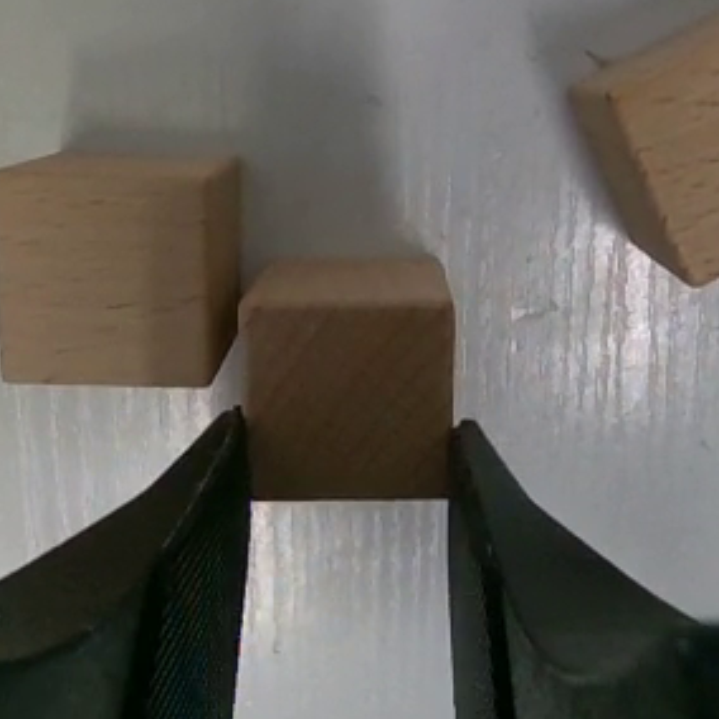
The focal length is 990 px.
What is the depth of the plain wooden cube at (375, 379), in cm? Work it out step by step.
Real span: about 2.8 cm
Endpoints: (249, 379), (451, 379)
Span in the image = 451 - 249 = 202 px
Depth = focal length * real span / span in the image = 990 * 2.8 / 202 = 13.7 cm
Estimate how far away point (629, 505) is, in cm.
17.5
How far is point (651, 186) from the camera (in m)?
0.132
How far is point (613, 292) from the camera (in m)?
0.165
